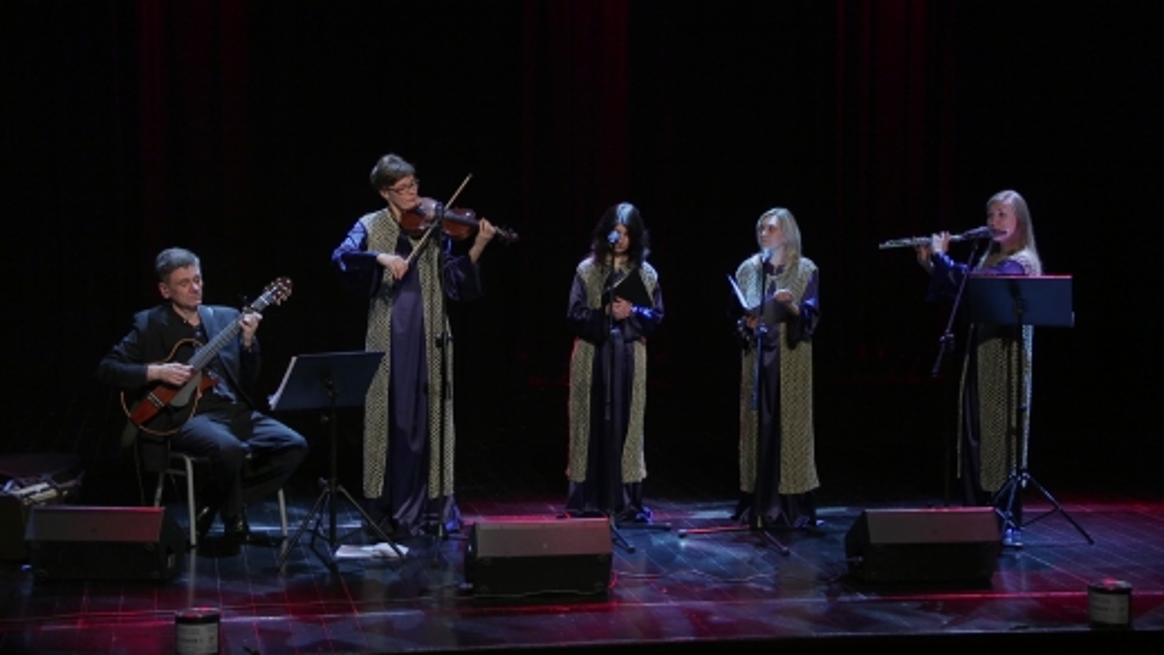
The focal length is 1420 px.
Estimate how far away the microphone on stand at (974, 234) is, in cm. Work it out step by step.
Edges: (950, 237), (992, 232)
Actual span ~ 19.6 cm
Apparent span = sqrt((992 - 950)**2 + (237 - 232)**2) = 42 px
Depth = focal length * actual span / apparent span = 1420 * 19.6 / 42 = 662.7 cm
